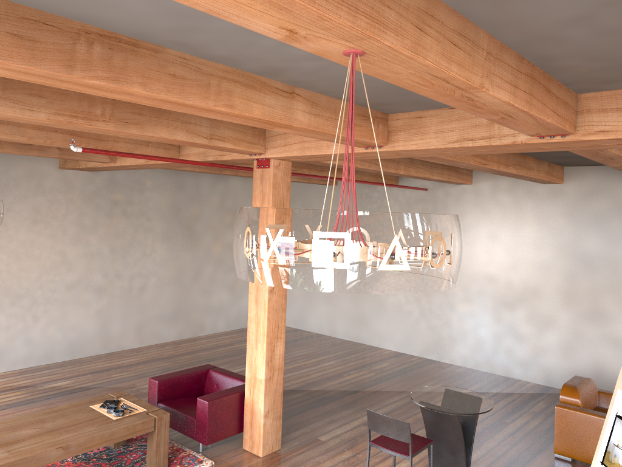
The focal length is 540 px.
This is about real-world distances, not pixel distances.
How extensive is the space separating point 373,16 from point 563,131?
2226 mm

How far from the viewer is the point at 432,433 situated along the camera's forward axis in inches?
190

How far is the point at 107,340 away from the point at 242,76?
7.37m

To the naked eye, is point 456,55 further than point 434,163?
No

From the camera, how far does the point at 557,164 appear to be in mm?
7966

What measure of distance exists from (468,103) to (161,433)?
4243 mm

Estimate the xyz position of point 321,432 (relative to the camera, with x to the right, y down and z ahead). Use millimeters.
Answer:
(124, 2593, 6252)

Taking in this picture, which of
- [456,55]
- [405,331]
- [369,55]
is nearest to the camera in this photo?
[369,55]

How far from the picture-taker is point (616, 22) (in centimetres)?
226

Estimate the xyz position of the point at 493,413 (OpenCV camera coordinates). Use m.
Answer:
(2.39, 2.69, 7.05)

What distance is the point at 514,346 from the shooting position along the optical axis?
8672mm

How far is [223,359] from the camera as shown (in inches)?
360

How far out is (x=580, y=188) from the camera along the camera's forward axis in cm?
810

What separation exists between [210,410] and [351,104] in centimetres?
442

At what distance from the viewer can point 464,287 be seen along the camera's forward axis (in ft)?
30.4

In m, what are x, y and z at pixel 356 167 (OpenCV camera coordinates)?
(0.56, -0.51, 6.71)

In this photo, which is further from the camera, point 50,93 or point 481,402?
point 481,402

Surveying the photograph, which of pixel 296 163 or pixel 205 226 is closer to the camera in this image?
pixel 296 163

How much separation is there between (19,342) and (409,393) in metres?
5.89

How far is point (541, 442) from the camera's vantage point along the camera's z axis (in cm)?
620

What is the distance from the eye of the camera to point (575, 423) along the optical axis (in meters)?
5.67

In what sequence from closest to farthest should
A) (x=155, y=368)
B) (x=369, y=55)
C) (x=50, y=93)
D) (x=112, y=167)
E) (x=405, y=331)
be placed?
(x=369, y=55), (x=50, y=93), (x=112, y=167), (x=155, y=368), (x=405, y=331)

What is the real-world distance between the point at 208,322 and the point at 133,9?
9.20 meters
